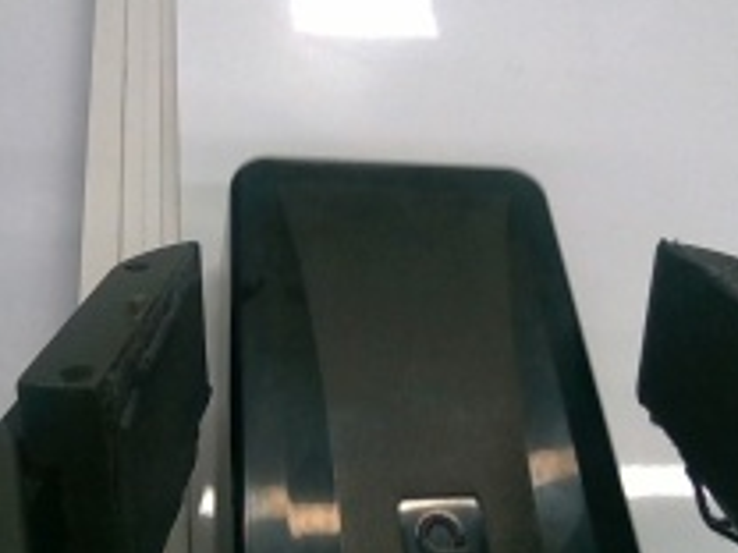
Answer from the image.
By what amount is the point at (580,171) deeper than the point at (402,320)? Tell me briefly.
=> It's 0.080 metres farther away.
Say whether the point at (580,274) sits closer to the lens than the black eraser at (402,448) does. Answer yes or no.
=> no
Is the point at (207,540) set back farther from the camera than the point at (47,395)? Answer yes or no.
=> yes
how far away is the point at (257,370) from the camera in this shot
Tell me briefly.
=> It's about 0.088 metres away.
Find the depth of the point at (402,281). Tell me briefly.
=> That's 0.098 metres.
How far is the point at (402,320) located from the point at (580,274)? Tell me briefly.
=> roughly 0.077 metres
